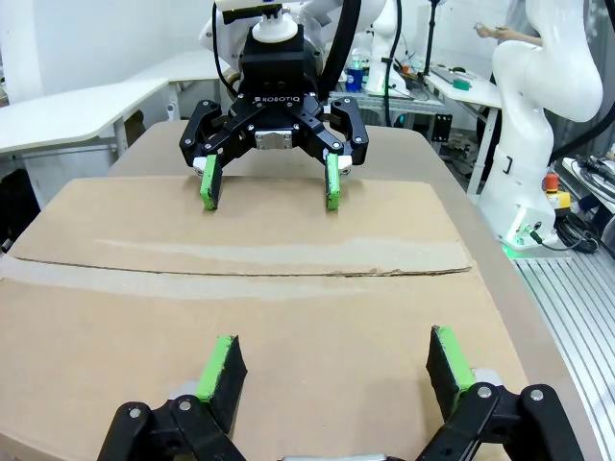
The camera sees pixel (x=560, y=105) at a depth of 44.2 cm.
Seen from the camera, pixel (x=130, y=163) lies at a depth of 54.3 cm.
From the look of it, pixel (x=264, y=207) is 26.3 cm from the camera.
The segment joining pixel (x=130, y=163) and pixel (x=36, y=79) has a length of 126.1 cm.
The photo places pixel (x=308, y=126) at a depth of 26.9 cm.
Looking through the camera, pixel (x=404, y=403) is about 14.5 cm away.
